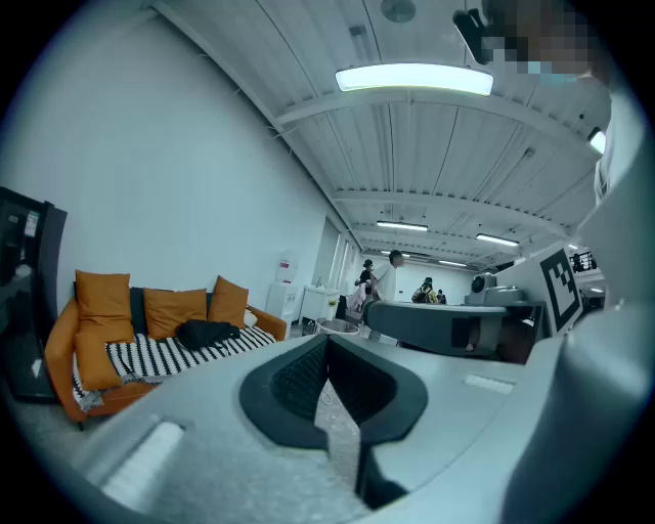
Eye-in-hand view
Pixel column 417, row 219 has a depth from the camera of 11.1 feet.
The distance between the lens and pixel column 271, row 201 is 6.2 feet.
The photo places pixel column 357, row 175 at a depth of 8.0 feet.
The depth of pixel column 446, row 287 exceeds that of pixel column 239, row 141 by 10.2 feet.
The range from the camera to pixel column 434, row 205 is 7.7 feet.
